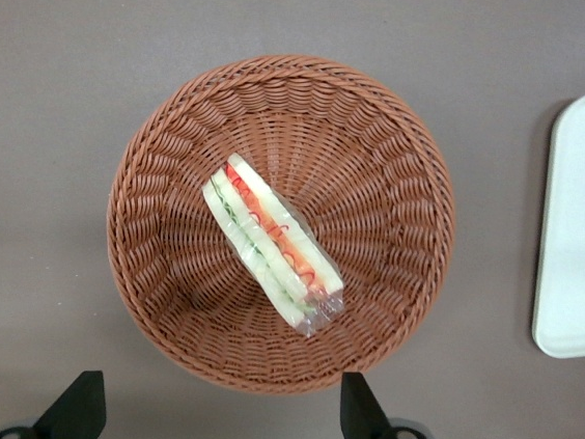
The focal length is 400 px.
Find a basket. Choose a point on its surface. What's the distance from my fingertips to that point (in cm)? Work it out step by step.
Where the fingertips would meet: at (226, 378), depth ≈ 16.3 cm
Basket: at (171, 151), depth ≈ 33.8 cm
Forward = object depth - fingertip depth = 33.8 - 16.3 = 17.5 cm
Right of the fingertips ≈ -5.9 cm
Down from the fingertips ≈ -13.5 cm
Total distance = sqrt(forward^2 + right^2 + down^2) = sqrt(17.5^2 + (-5.9)^2 + (-13.5)^2) = 22.9 cm
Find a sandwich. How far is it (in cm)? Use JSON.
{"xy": [274, 239], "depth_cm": 29.4}
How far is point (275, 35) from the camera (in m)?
0.35
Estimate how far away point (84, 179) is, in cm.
37.3
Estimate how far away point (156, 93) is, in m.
0.35
